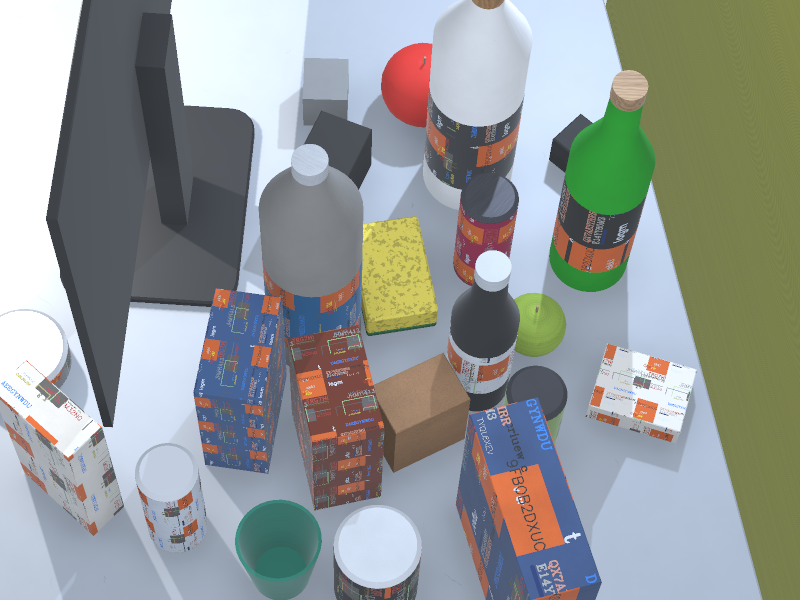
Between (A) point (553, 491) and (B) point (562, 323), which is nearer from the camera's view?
(A) point (553, 491)

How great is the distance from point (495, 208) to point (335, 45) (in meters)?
0.33

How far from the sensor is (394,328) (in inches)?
70.97

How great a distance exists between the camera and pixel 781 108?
2.07 metres

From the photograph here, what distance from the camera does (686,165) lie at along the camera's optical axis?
2490mm

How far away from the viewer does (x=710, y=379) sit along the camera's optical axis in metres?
2.52

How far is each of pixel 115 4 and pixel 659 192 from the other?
1301 millimetres

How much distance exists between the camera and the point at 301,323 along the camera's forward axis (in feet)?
5.58

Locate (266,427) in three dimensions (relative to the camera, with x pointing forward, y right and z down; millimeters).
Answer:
(1666, -116, 111)

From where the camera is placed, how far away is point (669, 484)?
1.75 m

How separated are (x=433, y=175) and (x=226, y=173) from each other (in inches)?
8.04

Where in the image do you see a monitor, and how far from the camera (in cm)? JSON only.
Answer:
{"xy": [110, 182], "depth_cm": 152.6}

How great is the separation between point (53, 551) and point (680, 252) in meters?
1.15

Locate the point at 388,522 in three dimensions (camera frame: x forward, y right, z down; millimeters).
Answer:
(1608, -10, 187)

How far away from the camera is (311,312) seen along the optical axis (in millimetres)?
1678

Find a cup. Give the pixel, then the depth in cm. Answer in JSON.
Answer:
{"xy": [279, 547], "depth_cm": 170.6}

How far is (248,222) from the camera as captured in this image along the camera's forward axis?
1.86 m

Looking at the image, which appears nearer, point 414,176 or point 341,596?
point 341,596
